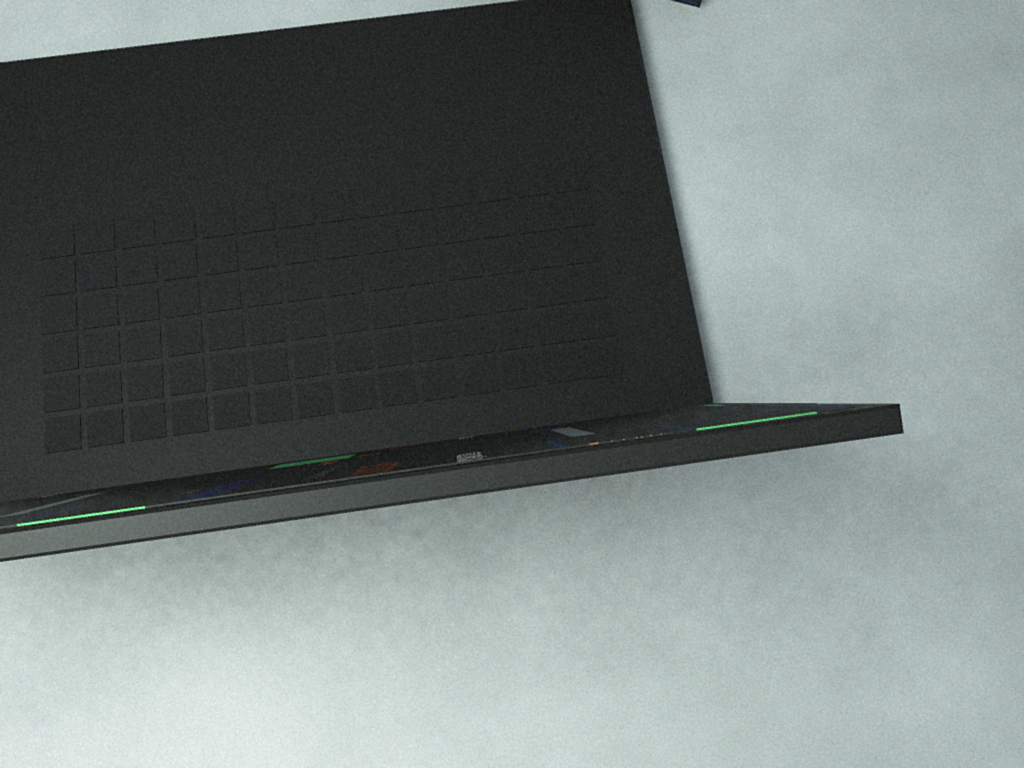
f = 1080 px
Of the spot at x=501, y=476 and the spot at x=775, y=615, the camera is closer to the spot at x=501, y=476.
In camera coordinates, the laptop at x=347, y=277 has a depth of 51.0 cm.
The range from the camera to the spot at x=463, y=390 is 49.6 cm.
